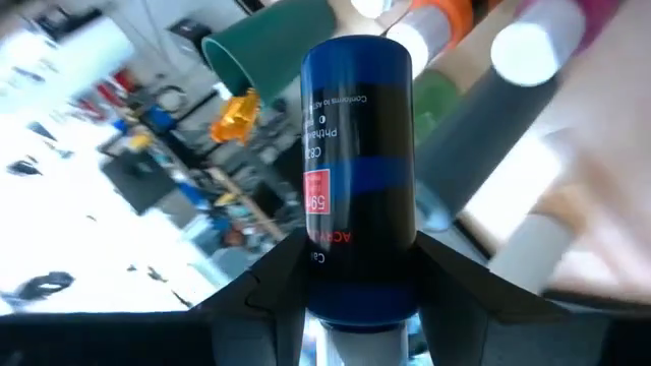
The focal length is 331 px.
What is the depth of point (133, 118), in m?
2.87
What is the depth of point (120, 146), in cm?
284.1
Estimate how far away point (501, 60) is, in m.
0.14
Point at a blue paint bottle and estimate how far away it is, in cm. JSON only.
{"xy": [358, 153], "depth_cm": 8.5}
